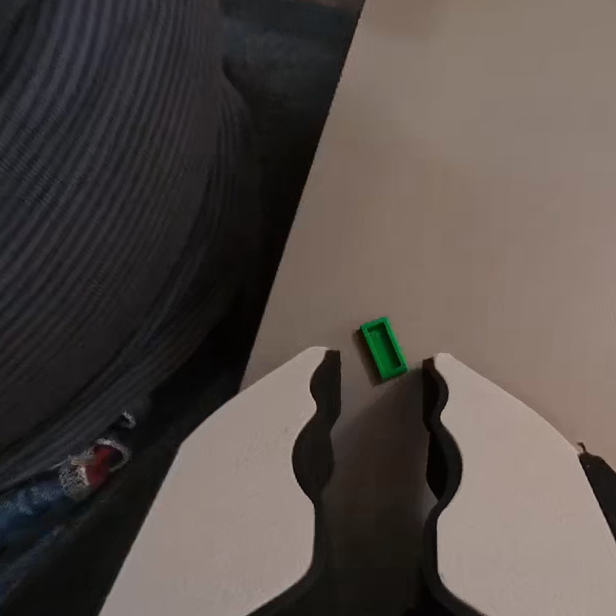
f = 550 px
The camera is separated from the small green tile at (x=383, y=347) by 0.146 m.
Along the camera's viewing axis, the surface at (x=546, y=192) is 0.159 m out.
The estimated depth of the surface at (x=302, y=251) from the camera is 0.160 m.
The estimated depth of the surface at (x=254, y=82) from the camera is 0.306 m.
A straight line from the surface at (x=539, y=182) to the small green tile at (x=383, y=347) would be 0.069 m long.
